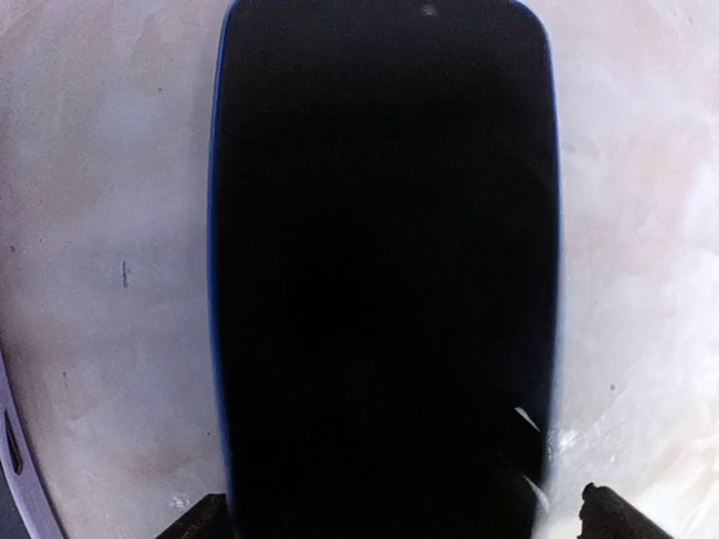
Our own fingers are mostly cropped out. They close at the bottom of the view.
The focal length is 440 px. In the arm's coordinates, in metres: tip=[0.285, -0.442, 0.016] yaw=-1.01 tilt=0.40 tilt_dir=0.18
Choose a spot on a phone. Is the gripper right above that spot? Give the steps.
Phone: at (384, 178)
Where the gripper would land: (402, 505)
Error right in the picture ≈ -0.002 m
Error up in the picture ≈ 0.077 m
Picture right, in the arm's axes = (cos(yaw), sin(yaw)) = (cos(-1.01), sin(-1.01)) = (0.532, -0.847)
Picture up, in the arm's axes = (-sin(yaw), cos(yaw)) = (0.847, 0.532)
Move = error right * picture right + error up * picture up = -0.002 * (0.532, -0.847) + 0.077 * (0.847, 0.532) = (0.064, 0.043) m
Target = tip + move = (0.285, -0.442) + (0.064, 0.043) = (0.349, -0.399) m
Length of the move = sqrt(0.064^2 + 0.043^2) = 0.077 m
Lined up (within 0.02 m)? 0.077 >= 0.02, so no
